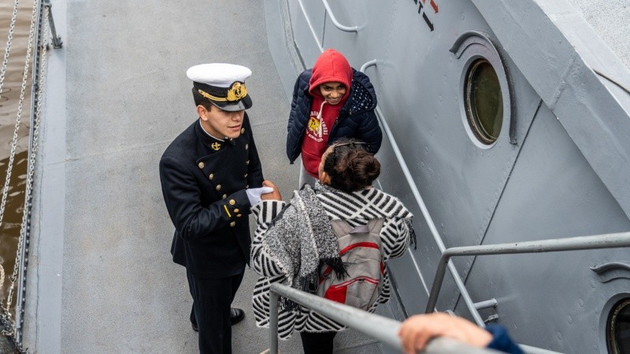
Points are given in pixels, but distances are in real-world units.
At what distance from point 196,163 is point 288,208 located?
2.10 ft

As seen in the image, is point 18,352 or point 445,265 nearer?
point 445,265

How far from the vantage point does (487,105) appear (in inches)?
108

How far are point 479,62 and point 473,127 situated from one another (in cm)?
29

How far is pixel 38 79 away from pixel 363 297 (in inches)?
169

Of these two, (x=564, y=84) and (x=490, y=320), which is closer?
(x=564, y=84)

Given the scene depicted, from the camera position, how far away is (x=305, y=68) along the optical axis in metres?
5.70

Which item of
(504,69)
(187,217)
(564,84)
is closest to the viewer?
(564,84)

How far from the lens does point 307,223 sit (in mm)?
2512

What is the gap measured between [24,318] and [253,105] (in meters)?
2.61

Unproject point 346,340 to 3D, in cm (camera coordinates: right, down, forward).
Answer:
(20, 100, 390)

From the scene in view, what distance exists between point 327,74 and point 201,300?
4.55ft

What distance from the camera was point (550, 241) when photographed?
1787mm

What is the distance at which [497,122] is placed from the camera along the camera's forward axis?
2695 millimetres

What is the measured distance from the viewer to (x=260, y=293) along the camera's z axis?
303cm

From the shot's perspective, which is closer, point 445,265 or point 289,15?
point 445,265

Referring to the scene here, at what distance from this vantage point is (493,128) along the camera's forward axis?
8.96 ft

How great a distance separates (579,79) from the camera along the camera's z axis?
2.01 metres

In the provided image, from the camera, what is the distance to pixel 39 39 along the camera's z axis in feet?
19.9

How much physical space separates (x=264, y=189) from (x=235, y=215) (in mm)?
189

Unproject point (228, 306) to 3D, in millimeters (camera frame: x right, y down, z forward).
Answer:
(-480, 721, 3543)

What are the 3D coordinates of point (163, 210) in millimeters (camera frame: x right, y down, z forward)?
(-1124, 248, 4723)

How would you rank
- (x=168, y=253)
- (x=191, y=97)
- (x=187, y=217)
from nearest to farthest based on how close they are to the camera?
(x=187, y=217) < (x=168, y=253) < (x=191, y=97)
